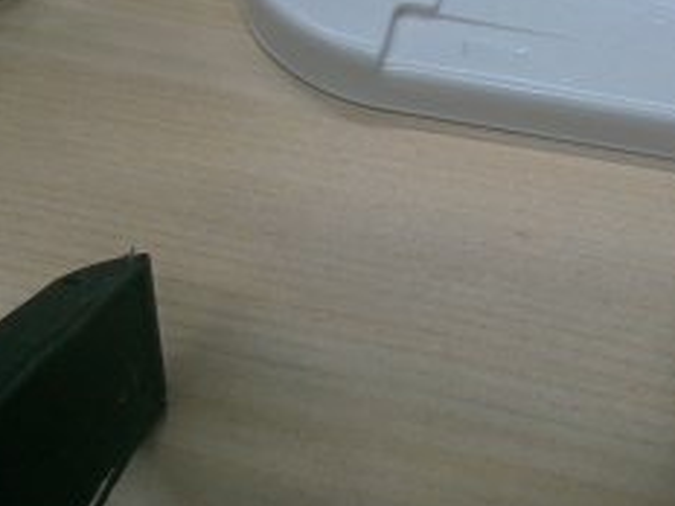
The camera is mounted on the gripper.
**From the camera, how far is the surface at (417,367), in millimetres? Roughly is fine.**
98mm

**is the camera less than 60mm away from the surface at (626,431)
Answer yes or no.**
No

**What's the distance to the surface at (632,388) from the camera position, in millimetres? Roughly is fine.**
93mm

